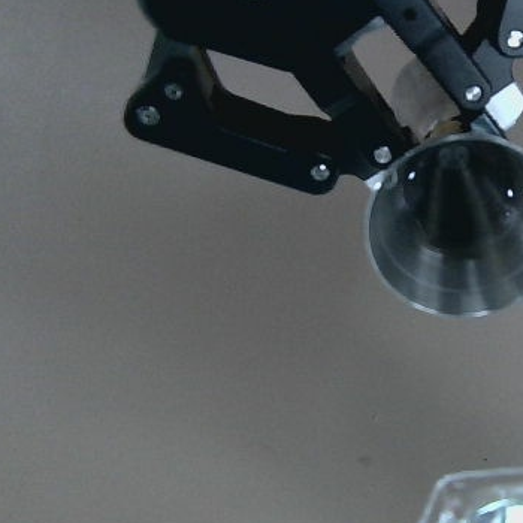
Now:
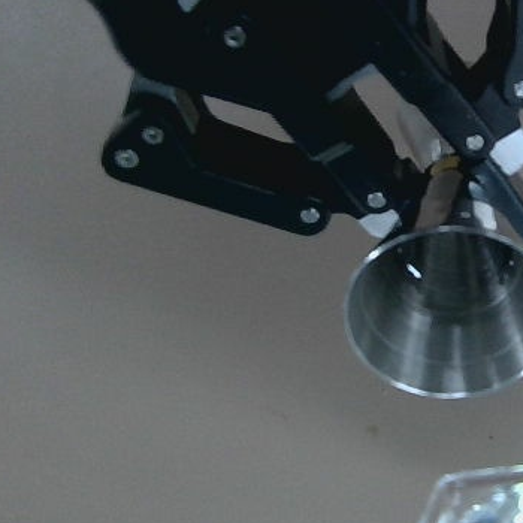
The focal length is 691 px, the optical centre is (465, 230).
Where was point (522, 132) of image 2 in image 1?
[515, 86]
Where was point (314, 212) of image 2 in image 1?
[324, 169]
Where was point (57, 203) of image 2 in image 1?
[42, 242]
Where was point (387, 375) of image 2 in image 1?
[405, 297]
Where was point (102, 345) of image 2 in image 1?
[85, 388]
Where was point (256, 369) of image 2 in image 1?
[245, 403]
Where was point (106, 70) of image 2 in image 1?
[94, 105]
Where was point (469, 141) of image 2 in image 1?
[468, 92]
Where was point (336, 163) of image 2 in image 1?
[341, 115]
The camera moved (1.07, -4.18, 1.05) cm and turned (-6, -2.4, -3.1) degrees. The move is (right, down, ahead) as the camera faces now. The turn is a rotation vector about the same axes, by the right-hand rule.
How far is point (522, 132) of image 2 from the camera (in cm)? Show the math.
Same point in image 1: (515, 86)
Lens distortion: small
Without the rotation = (515, 86) rotated by (6, 2.4, 3.1) degrees = (556, 12)
Disparity in y = 12 − 132 = -120 px
Pixels from centre = 12 − 230 = -218 px
Depth = (focal length × move down − pixels from centre × move ahead) ÷ disparity = (691 × (-4.18) − (-218) × 1.05) ÷ (-120) = (-2888.38 − (-228.9)) ÷ (-120) = -2659.48 ÷ (-120) = 22.2 cm
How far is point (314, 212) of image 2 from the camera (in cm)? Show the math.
Same point in image 1: (324, 169)
Lens distortion: small
Without the rotation = (324, 169) rotated by (6, 2.4, 3.1) degrees = (357, 89)
Disparity in y = 89 − 212 = -123 px
Pixels from centre = 89 − 230 = -141 px
Depth = (focal length × move down − pixels from centre × move ahead) ÷ disparity = (691 × (-4.18) − (-141) × 1.05) ÷ (-123) = (-2888.38 − (-148.05)) ÷ (-123) = -2740.33 ÷ (-123) = 22.3 cm
